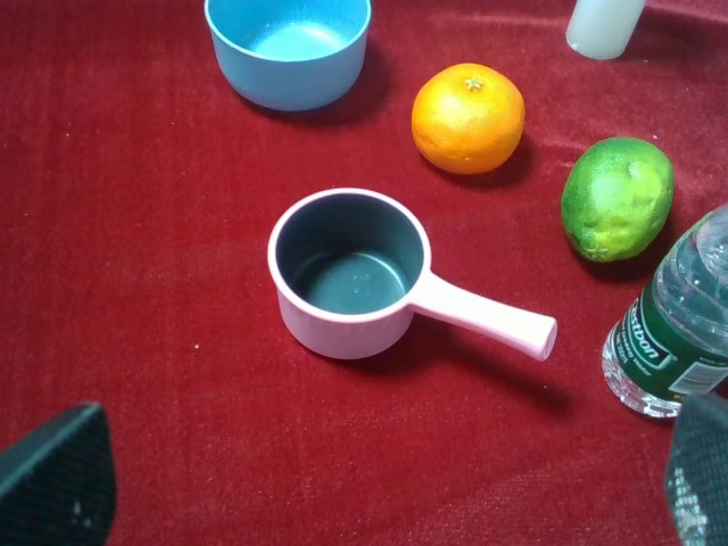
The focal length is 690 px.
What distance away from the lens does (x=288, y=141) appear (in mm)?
494

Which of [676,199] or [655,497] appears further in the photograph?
[676,199]

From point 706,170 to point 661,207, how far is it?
114 mm

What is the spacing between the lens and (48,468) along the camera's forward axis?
0.311 ft

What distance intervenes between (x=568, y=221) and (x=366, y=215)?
0.128 meters

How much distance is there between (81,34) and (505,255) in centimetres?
36.8

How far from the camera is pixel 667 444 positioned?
1.266ft

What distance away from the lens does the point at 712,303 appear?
1.015 ft

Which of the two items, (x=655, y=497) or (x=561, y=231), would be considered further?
(x=561, y=231)

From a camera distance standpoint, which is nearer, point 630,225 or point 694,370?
point 694,370

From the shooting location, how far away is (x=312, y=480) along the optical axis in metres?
0.365

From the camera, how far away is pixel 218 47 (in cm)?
47.6

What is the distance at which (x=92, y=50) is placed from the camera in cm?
53.4

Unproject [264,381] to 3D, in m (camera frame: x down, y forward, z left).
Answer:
(0.064, 0.394, 0.056)

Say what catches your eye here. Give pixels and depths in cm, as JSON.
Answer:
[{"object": "fruit", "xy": [469, 117], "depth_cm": 44.6}, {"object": "bowl", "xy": [288, 47], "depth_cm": 54.4}]

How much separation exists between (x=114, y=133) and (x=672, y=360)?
1.259 feet

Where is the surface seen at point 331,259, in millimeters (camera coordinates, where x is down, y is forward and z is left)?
(-6, 438, 20)

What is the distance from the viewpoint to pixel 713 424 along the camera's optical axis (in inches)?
4.08
